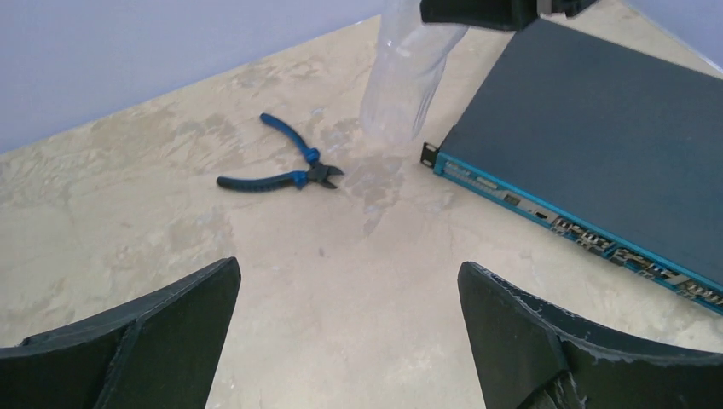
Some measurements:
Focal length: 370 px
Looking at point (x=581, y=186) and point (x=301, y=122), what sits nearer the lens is point (x=581, y=186).
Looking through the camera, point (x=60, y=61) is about 44.5 cm away.
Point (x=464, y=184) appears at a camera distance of 44.5 cm.
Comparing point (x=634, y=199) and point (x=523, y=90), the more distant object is point (x=523, y=90).
